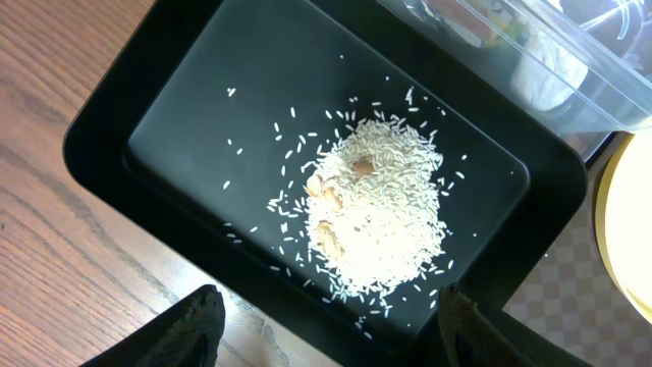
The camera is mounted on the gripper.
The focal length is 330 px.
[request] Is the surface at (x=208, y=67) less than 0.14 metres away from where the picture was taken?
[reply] No
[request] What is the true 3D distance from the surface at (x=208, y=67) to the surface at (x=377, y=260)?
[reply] 0.176 metres
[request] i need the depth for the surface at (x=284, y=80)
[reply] 0.225 metres
